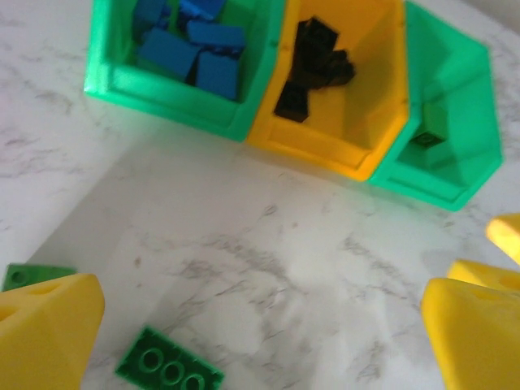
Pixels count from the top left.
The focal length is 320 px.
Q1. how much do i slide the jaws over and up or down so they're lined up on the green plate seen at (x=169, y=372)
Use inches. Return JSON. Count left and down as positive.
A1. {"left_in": 2.3, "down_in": 5.0}

